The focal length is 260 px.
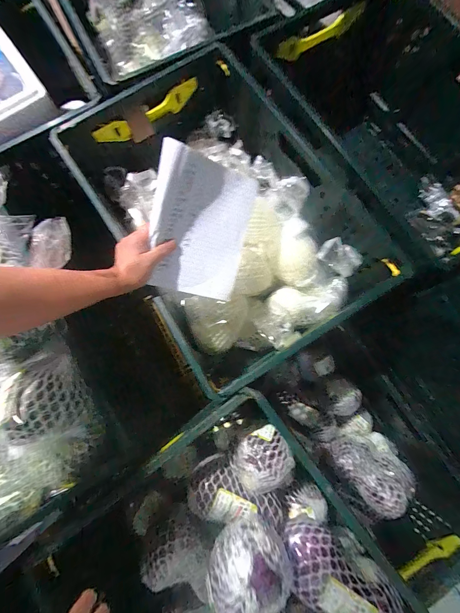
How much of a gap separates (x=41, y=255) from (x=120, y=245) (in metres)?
0.104

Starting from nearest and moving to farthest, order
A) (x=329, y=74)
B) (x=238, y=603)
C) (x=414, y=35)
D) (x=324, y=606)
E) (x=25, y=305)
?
(x=25, y=305)
(x=238, y=603)
(x=324, y=606)
(x=414, y=35)
(x=329, y=74)

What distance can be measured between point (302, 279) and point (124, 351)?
41.7 centimetres

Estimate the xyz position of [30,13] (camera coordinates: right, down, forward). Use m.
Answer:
(-0.464, -0.683, 0.616)

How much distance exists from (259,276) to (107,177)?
45.9 centimetres

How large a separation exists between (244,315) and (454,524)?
87.3cm

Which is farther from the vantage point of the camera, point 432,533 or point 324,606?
point 432,533

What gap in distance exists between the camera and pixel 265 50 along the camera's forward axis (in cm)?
58.7

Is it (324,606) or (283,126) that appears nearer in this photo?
(324,606)

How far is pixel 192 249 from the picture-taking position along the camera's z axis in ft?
1.439

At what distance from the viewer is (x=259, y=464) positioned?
1.447 ft

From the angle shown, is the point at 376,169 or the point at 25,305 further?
the point at 376,169

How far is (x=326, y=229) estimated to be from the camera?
56.2cm

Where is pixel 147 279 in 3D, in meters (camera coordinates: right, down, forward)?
(-0.127, -0.042, 0.410)

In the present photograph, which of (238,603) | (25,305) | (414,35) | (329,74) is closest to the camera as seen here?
(25,305)

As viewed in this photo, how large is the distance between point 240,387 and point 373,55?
950 mm

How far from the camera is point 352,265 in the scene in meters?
0.517

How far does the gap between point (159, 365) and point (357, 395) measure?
601 millimetres

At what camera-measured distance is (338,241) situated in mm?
523

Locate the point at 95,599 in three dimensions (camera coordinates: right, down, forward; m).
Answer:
(-0.183, 0.398, 0.359)

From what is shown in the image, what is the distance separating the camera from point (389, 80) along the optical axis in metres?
0.719

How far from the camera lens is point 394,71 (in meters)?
0.702

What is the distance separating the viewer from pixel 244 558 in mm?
365
